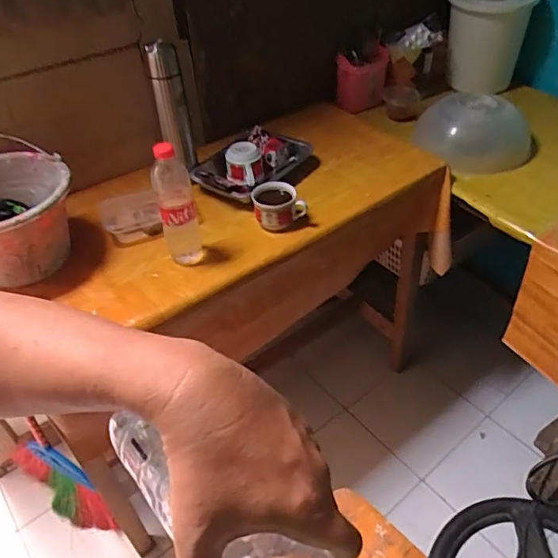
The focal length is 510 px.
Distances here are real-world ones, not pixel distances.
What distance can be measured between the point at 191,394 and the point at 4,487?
5.125 feet

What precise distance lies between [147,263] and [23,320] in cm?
66.1

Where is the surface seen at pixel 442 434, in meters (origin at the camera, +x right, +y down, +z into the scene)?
(0.489, 0.465, 1.540)

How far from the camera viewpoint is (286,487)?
0.878ft

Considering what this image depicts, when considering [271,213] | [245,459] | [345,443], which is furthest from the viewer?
[345,443]

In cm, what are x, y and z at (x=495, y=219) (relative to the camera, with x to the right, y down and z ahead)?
(47.0, -12.9, 110.4)

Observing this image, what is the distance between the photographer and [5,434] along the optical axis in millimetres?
1500

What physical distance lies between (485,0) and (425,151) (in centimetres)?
62.2

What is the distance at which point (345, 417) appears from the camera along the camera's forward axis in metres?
1.61

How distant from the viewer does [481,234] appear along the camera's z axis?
5.377 ft

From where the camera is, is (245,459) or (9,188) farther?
(9,188)

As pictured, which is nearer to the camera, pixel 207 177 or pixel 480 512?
pixel 207 177

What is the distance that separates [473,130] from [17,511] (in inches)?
62.93

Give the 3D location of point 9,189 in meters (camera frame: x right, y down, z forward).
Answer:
(-0.548, -0.181, 1.050)

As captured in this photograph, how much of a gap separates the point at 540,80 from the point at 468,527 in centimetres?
138.4

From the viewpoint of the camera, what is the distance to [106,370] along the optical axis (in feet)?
0.93

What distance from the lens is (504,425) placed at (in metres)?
1.53

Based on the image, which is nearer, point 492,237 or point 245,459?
point 245,459

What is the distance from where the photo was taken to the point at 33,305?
343mm

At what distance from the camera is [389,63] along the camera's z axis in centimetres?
145.7

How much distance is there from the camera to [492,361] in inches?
64.20

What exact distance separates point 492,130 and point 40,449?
142.6 cm

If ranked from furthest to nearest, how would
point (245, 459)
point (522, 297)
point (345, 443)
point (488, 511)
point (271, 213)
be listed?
point (345, 443) → point (488, 511) → point (522, 297) → point (271, 213) → point (245, 459)
